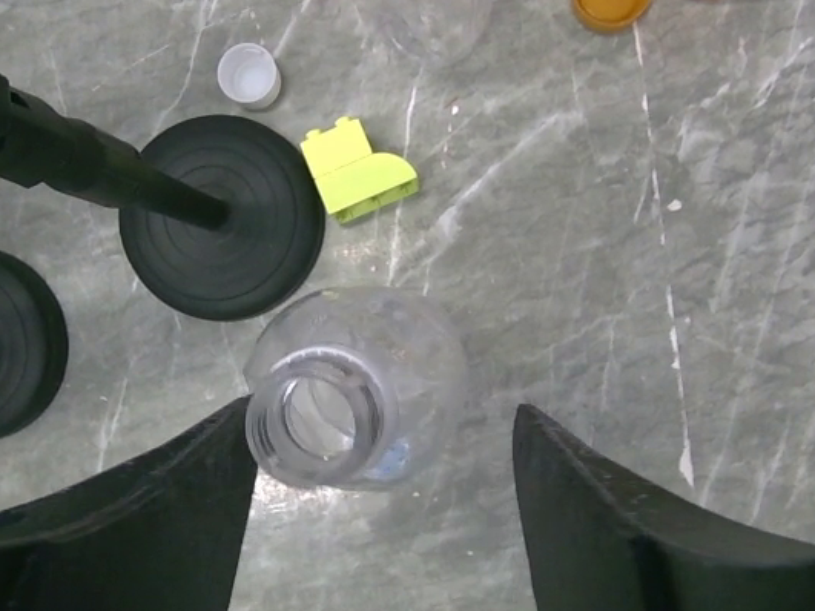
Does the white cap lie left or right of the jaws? Left.
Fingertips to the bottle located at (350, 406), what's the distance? 0.8 inches.
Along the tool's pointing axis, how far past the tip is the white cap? 8.9 inches.
